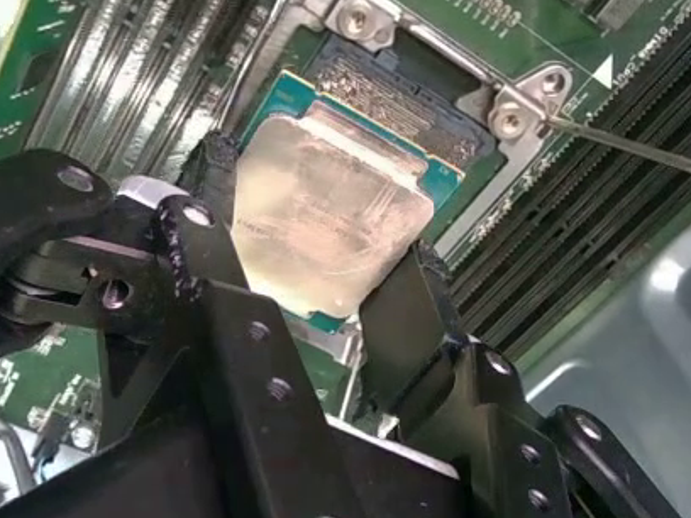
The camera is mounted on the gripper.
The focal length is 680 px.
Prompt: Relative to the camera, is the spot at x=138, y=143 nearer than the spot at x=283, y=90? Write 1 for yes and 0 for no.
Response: 0

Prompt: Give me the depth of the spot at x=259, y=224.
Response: Its depth is about 14.4 centimeters.

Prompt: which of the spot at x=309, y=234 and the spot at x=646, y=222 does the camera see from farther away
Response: It's the spot at x=646, y=222.

